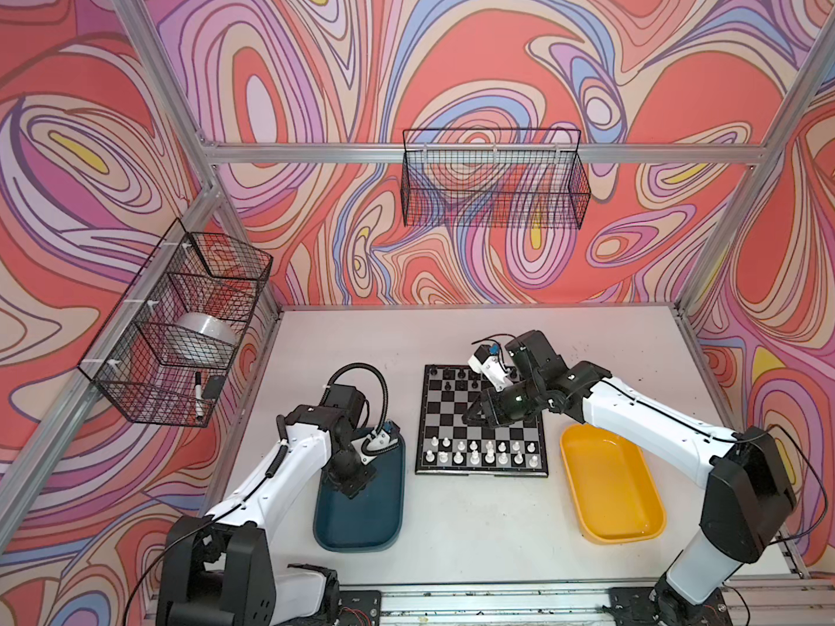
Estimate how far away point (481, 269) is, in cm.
119.3
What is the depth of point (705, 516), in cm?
49.1
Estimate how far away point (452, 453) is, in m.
0.925
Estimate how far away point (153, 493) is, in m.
0.780
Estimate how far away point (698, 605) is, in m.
0.629
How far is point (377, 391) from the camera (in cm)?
79.1
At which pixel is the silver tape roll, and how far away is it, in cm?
(198, 329), 74.5 cm
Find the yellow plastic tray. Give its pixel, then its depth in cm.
(616, 496), 89.7 cm
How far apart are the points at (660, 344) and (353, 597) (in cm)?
95.3
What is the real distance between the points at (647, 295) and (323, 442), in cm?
105.4
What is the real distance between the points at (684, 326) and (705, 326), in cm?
7.4
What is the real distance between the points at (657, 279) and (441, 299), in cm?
62.2
